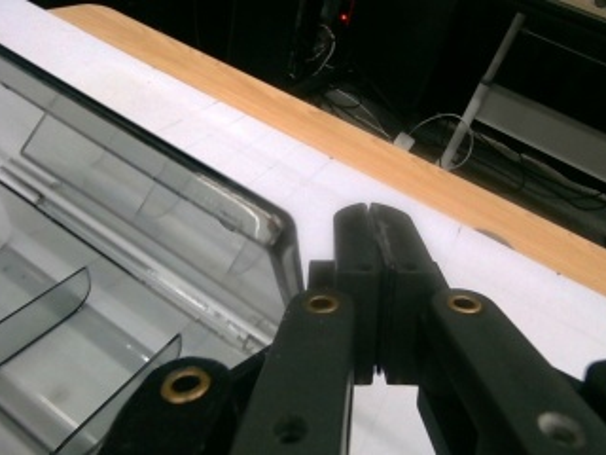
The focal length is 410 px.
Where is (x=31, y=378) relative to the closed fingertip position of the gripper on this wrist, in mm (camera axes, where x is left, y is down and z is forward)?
(133, 56, 72)

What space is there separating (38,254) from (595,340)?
1.103 ft

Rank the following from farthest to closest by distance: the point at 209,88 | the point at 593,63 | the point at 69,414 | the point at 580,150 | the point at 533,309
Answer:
the point at 580,150
the point at 593,63
the point at 209,88
the point at 533,309
the point at 69,414

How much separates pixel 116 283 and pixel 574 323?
280mm

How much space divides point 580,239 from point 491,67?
3.933 feet

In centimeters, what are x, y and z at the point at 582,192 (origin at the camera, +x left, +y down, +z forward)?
(-122.5, -15.4, 170.4)

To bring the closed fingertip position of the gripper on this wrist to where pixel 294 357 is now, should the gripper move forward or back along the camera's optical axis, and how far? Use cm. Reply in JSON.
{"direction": "back", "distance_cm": 5.0}

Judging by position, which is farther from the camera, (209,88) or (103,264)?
(209,88)

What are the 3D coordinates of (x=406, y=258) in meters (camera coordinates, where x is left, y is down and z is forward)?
(-0.022, 0.006, 0.084)

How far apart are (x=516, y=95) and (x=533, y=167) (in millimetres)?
555

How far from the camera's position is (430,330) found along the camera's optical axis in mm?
70

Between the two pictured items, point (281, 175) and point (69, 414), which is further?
point (281, 175)

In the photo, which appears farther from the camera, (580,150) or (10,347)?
(580,150)

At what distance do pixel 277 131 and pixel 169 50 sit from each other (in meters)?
0.21

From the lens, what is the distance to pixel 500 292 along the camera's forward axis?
0.27 m

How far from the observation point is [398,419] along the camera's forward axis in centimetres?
19.7

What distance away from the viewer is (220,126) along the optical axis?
1.156ft

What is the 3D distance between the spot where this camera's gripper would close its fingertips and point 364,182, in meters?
0.23

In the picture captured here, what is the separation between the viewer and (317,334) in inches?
2.61

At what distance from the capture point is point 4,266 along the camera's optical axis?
22.0 cm

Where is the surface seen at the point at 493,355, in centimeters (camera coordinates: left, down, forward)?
(-2.8, 1.9, 5.8)

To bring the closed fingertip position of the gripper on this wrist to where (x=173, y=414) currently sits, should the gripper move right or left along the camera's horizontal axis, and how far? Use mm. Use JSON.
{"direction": "left", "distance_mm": 34}

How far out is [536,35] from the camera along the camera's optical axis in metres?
1.24

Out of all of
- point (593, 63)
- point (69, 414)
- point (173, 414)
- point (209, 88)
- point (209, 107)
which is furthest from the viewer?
point (593, 63)

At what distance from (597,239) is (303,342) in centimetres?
182.4

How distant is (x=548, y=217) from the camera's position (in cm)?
153.9

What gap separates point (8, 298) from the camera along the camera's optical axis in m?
0.21
